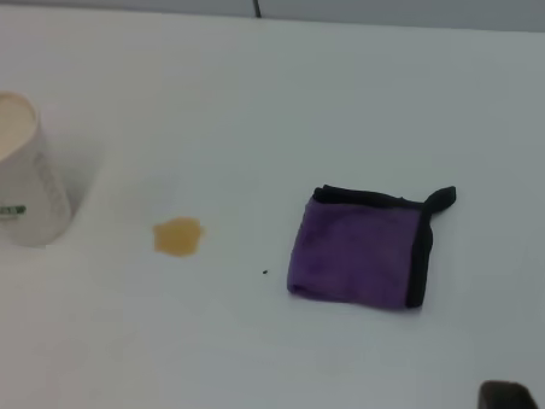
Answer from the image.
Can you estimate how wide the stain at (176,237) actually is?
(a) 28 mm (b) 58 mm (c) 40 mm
c
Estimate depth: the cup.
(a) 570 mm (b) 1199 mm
a
